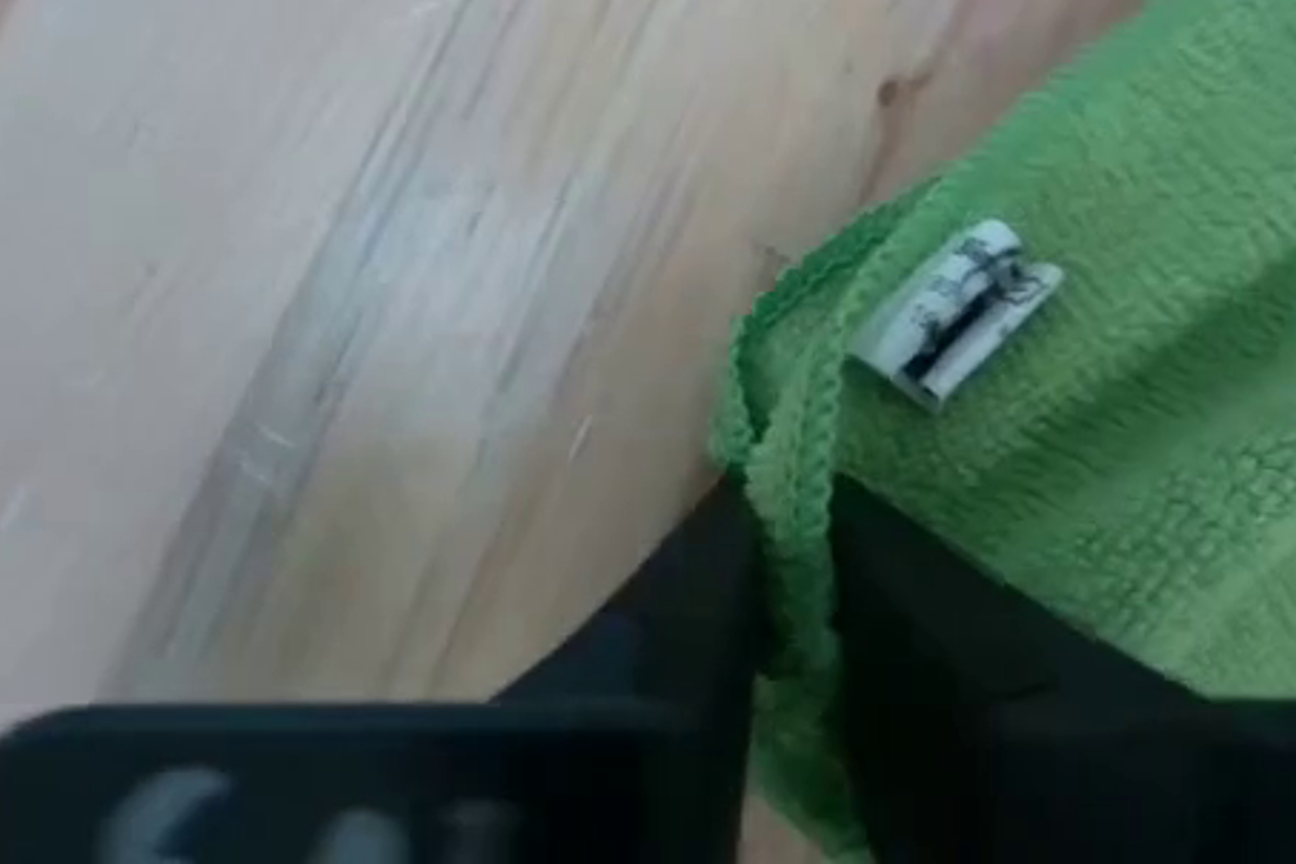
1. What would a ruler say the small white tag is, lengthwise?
About 2.1 centimeters.
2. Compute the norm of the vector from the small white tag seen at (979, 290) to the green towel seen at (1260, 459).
About 3.6 centimeters.
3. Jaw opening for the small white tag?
About 1.2 centimeters.
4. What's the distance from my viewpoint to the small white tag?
About 10.2 centimeters.
